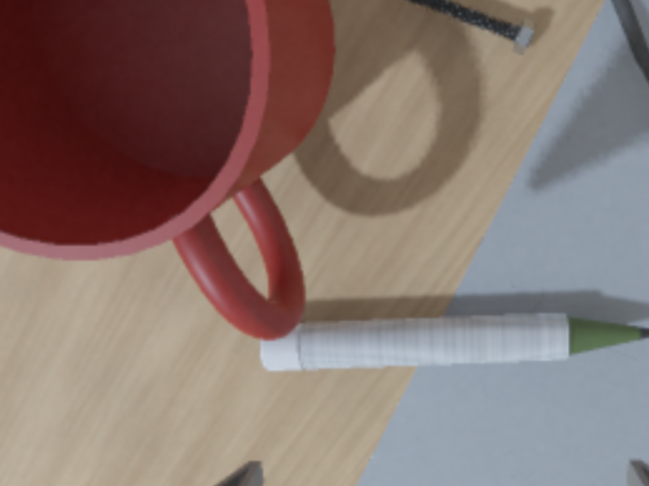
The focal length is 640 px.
Operator: distance camera the mug near [73, 51]
Measure in cm.
Robot: 20.3 cm
Operator: Find the real distance, not the image one, between the bolt near [474, 18] and pixel [504, 6]. Measure in cm.
Robot: 1.1 cm
Operator: What's the as-the-crow-flies distance from pixel [194, 289] to the mug near [73, 51]? Measure in cm.
Robot: 7.5 cm
Operator: Is pixel [504, 6] out past 10 cm from the camera? Yes or no?
Robot: yes
Operator: Depth estimate for pixel [194, 289], please. Measure in cm.
Robot: 22.2 cm
Operator: How much further from the camera does pixel [602, 447] appear to be than the bolt near [474, 18]? Measure in cm.
Robot: 3.5 cm
